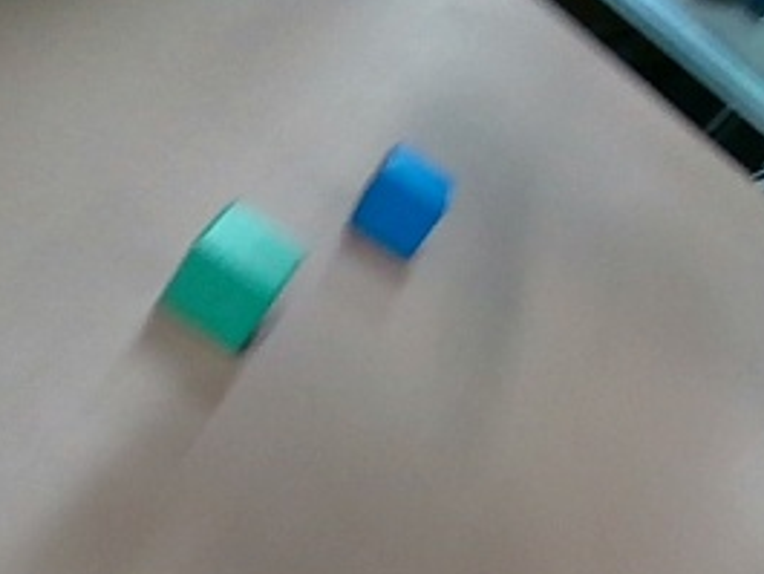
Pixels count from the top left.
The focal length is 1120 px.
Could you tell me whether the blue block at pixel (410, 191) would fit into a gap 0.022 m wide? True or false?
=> False.
